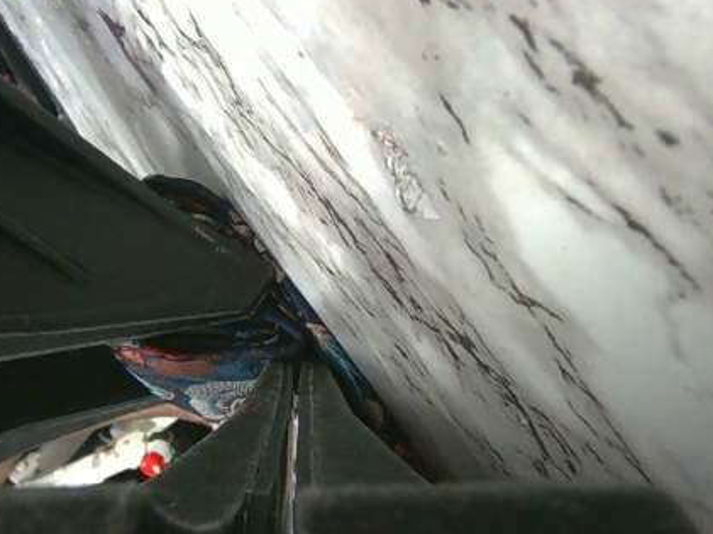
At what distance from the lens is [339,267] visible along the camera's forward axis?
110mm

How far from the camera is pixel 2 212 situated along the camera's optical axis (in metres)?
0.13

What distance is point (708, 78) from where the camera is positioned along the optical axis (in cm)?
3.8

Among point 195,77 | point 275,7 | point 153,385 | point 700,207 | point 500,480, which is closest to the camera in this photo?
point 700,207

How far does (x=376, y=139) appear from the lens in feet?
0.25

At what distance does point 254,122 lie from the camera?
0.11 m

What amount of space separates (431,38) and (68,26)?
0.20 meters

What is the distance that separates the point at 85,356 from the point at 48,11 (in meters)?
0.13

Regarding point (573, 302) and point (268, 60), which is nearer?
point (573, 302)

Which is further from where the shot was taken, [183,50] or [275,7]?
[183,50]

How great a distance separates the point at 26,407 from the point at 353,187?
0.405 feet

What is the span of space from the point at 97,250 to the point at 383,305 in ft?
0.22

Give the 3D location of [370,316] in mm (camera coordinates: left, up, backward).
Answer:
(-2, -8, -110)

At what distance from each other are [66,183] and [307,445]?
3.35 inches

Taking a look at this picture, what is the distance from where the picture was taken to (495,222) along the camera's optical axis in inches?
2.52

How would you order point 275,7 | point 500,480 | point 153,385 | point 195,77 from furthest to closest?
point 153,385 > point 195,77 > point 500,480 > point 275,7

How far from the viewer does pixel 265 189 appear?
0.402 feet

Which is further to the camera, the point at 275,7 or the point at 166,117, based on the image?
the point at 166,117

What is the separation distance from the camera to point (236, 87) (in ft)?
0.35

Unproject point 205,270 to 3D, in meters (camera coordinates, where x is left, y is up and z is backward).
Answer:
(0.031, -0.001, -0.137)

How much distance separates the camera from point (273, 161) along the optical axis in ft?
0.36

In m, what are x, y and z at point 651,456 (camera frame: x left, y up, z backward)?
(-0.028, -0.018, -0.063)
